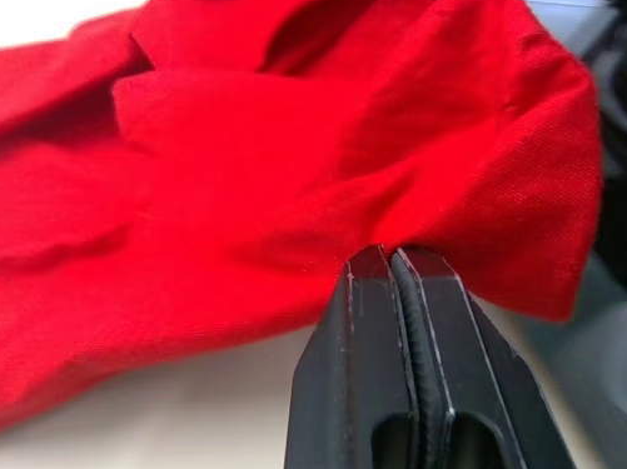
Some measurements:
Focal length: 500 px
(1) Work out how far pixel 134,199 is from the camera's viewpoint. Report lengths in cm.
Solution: Roughly 16.8 cm from the viewpoint.
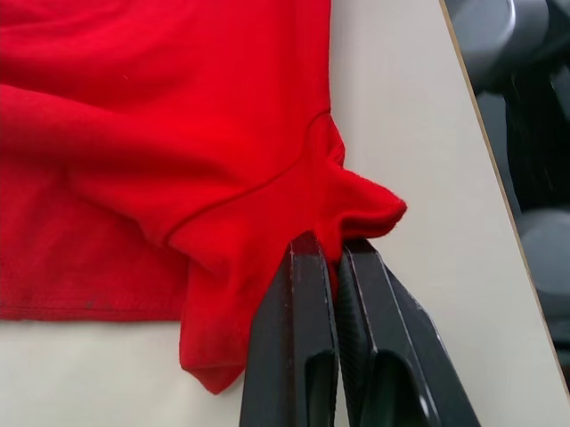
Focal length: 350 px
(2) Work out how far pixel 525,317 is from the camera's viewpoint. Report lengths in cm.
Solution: Roughly 13.4 cm from the viewpoint.
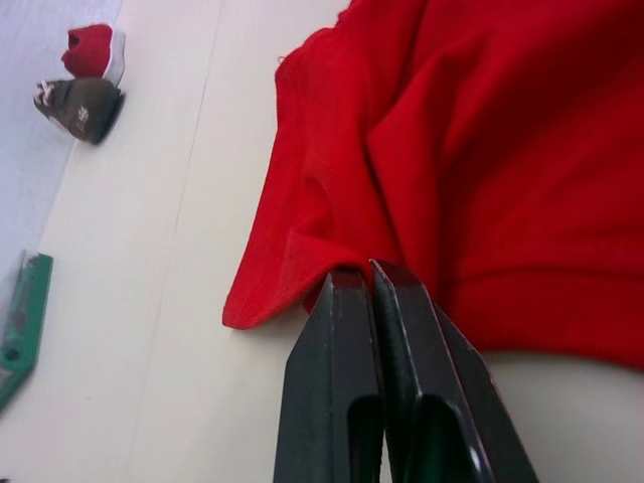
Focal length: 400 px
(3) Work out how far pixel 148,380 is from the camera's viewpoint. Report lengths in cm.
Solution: Roughly 24.0 cm from the viewpoint.
